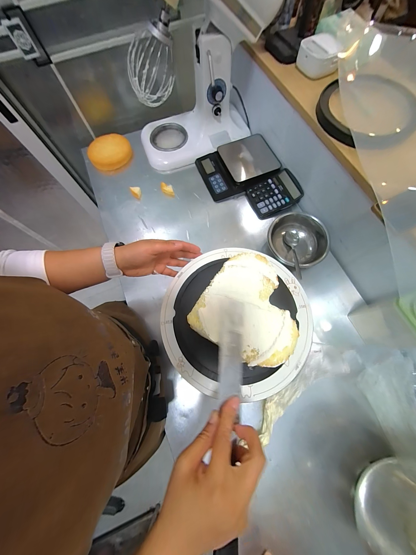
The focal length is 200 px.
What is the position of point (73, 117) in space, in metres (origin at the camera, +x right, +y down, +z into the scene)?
(-0.747, -0.888, 1.094)

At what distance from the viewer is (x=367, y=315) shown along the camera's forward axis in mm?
494

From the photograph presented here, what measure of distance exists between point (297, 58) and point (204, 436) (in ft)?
2.754

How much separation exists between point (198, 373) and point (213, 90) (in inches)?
29.56

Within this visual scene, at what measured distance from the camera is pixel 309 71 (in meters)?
0.513

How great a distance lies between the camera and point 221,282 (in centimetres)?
31.2

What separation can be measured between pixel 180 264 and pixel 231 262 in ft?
0.460

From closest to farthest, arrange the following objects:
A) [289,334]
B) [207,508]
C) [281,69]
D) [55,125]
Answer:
[207,508] < [289,334] < [281,69] < [55,125]

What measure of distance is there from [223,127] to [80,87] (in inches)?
40.65

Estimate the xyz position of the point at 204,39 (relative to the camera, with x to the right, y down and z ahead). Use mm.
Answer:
(-10, -590, 489)

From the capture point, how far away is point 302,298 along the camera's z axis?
0.396 m

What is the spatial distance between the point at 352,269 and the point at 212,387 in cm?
47.2

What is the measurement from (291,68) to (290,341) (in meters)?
0.717

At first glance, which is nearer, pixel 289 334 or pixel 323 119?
pixel 289 334

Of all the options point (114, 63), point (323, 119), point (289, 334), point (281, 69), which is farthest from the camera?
point (114, 63)

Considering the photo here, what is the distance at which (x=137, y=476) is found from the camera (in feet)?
3.753

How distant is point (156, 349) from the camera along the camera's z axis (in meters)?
0.444

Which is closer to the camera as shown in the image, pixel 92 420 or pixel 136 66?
pixel 92 420

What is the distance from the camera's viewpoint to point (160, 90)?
55.4cm

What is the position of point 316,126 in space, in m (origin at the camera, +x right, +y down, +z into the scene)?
(0.264, -0.367, 0.479)

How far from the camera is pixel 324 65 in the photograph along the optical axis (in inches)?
19.25

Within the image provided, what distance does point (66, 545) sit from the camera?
0.147 meters

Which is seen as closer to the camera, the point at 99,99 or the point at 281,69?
the point at 281,69
